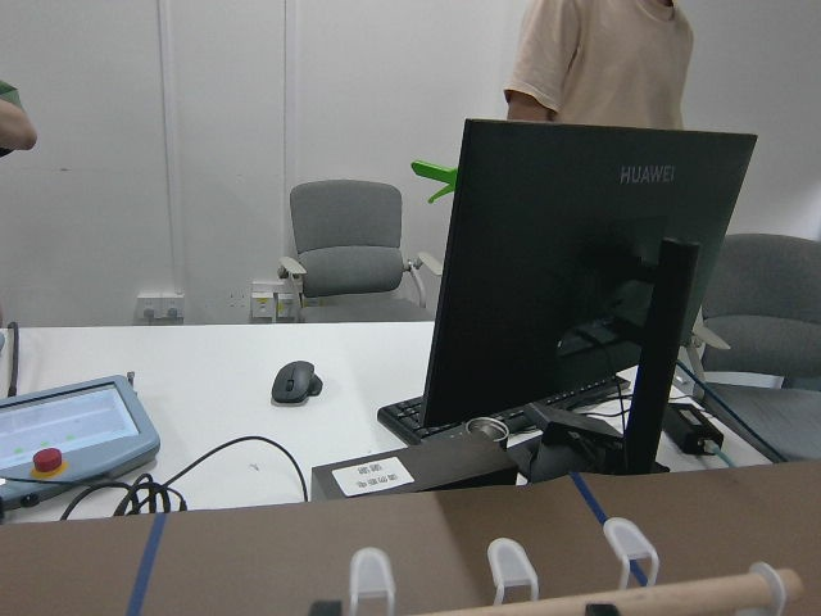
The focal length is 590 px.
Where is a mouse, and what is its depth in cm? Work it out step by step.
Pixel: (298, 381)
Edges: (275, 381), (321, 381)
Size in pixels = 321 - 275 = 46 px
Actual size ≈ 7.4 cm
Depth = focal length · actual size / size in pixels = 590 · 7.4 / 46 = 94.9 cm
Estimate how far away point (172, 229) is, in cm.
229.5
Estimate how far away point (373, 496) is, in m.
0.625
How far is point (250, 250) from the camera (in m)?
2.392
